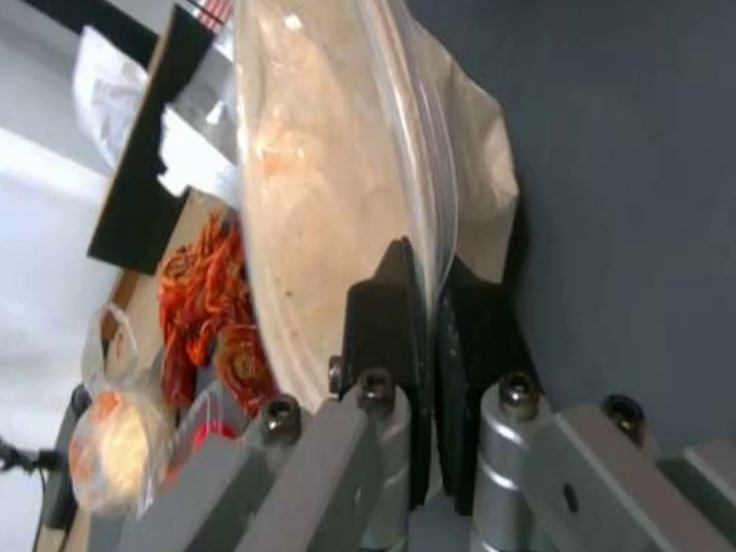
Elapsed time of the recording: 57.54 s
<question>Work out whether the point near column 321, row 140 or point column 25, row 97 is the more distant one. Reply in plain English.</question>
<answer>Between the point near column 321, row 140 and point column 25, row 97, the more distant from the lens is point column 25, row 97.</answer>
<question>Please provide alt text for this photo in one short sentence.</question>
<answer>A robotic gripper with black fingertips grasps a clear plastic bag above a dark surface, with reddish-orange items to the left.</answer>
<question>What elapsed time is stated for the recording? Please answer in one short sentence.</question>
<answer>The stated elapsed time of the recording is 57.54 s.</answer>
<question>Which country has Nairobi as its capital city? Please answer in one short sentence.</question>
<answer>Nairobi is the capital city of Kenya.</answer>
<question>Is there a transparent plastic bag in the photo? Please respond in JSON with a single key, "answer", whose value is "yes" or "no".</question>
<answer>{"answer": "yes"}</answer>
<question>I'd like to know which is nearer the camera: point column 701, row 71 or point column 533, row 431. Reply in plain English.</question>
<answer>When point column 701, row 71 and point column 533, row 431 are compared by distance to the camera, the closer is point column 533, row 431.</answer>
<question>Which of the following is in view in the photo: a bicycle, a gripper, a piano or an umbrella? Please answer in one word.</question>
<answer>Gripper</answer>
